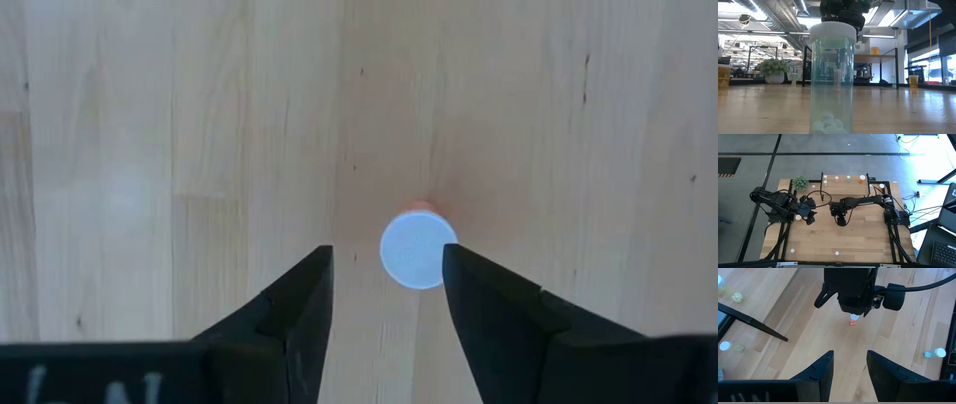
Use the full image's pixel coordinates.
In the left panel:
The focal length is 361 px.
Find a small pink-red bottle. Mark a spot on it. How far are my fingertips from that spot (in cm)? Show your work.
Where the fingertips would meet: at (390, 263), depth: about 10.9 cm
Small pink-red bottle: at (417, 248), depth: about 12.2 cm
Forward = object depth - fingertip depth = 12.2 - 10.9 = 1.3 cm
Right of the fingertips: about 1.0 cm
Down from the fingertips: about -0.3 cm
Distance = sqrt(forward^2 + right^2 + down^2) = sqrt(1.3^2 + 1.0^2 + (-0.3)^2) = 1.7 cm
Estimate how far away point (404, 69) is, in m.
0.174
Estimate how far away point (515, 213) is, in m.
0.172
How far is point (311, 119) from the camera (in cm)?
18.5
